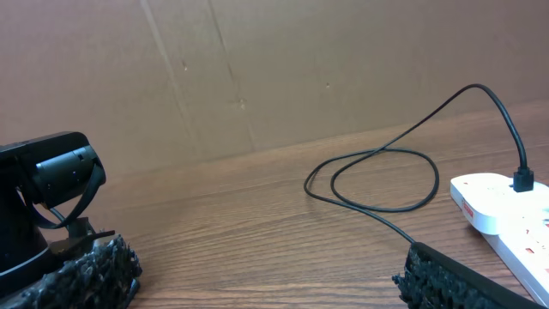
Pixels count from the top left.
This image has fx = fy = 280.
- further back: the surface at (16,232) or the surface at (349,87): the surface at (349,87)
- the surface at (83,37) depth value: 609mm
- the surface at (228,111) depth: 633mm
